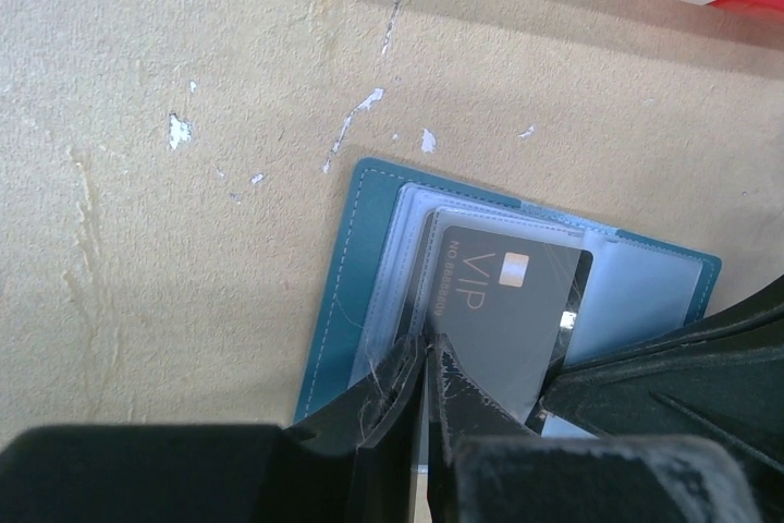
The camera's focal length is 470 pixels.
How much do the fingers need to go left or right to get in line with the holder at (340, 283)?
left: 2.7 centimetres
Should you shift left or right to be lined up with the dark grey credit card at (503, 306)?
right
